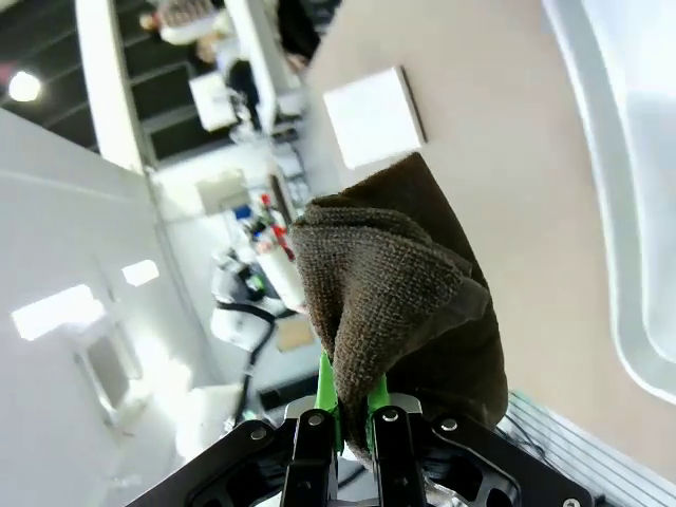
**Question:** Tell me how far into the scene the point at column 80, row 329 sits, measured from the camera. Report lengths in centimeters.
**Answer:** I'd say 236.4 cm.

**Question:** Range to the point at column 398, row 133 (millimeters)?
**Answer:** Depth: 451 mm.

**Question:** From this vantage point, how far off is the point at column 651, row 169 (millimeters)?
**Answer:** 185 mm or so.

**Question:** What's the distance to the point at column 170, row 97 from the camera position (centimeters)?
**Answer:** Its depth is about 492.8 cm.

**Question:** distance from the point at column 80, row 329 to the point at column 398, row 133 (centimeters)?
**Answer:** Somewhere around 281.7 cm.

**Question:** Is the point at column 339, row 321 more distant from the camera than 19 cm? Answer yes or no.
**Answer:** No.

